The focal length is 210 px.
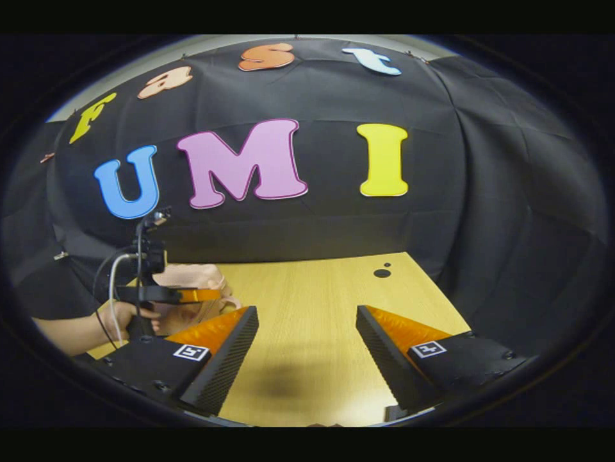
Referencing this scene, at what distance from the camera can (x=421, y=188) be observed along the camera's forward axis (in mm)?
625

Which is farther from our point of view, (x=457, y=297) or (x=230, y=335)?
(x=457, y=297)

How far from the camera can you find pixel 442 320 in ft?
1.24

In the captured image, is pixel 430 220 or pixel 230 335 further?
pixel 430 220

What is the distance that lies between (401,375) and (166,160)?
0.74 meters

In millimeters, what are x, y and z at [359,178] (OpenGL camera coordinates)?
(161, 182, -594)

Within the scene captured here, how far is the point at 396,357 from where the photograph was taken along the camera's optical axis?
0.07m

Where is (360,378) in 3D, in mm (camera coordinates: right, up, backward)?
(102, -306, -272)

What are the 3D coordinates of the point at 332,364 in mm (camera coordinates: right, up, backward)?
(52, -293, -316)

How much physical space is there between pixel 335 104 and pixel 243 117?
278mm

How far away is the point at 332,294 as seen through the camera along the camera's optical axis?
544mm

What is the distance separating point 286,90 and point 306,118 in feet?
0.43

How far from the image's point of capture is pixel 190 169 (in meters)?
0.53

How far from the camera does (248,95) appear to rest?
1.530 ft

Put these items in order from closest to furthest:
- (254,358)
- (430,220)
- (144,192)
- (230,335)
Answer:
(230,335)
(254,358)
(144,192)
(430,220)

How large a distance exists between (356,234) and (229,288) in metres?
0.46

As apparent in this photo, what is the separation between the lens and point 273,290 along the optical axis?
0.57 meters

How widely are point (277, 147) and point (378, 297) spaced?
1.822 ft

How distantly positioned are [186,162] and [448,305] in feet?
2.94

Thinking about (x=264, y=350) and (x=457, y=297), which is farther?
(x=457, y=297)

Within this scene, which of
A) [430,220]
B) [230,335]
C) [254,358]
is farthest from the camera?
[430,220]

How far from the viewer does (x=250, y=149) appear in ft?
1.73

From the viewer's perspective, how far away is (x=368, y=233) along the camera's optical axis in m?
0.68
